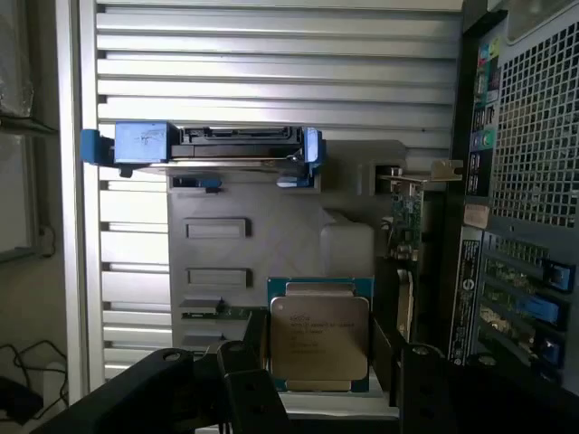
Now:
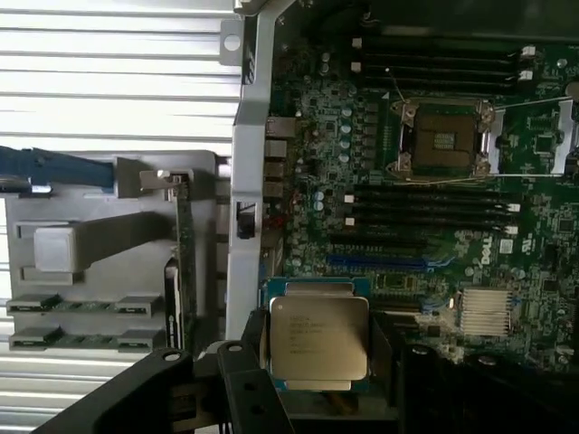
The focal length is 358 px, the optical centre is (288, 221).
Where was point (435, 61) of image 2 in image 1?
out of view
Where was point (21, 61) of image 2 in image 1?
[191, 42]
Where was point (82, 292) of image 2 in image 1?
[249, 297]
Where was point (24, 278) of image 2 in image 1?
[191, 282]
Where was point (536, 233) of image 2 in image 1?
out of view
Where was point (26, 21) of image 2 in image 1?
out of view
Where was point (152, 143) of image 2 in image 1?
[334, 133]
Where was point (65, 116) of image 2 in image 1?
[237, 102]
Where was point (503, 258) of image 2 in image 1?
out of view
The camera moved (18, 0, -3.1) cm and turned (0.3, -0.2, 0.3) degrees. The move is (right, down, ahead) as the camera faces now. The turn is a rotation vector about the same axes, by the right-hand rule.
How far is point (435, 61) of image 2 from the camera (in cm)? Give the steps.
In image 1: out of view, so can't triangulate
Depth by eye ≈ 32.4 cm
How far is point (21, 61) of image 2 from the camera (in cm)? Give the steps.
In image 1: (191, 42)
Lens distortion: small
With the camera's turn undone = (191, 42) rotated by (-0.3, 0.2, -0.3) degrees = (192, 45)
Parallax in x = 192 − 21 = 171 px
Pixels from centre = 192 − 288 = -96 px
Depth = (focal length × move right − pixels from centre × move ahead) ÷ parallax = (358 × 18 − (-96) × (-3.1)) ÷ 171 = (6444 − 297.6) ÷ 171 = 6146.4 ÷ 171 = 35.9 cm
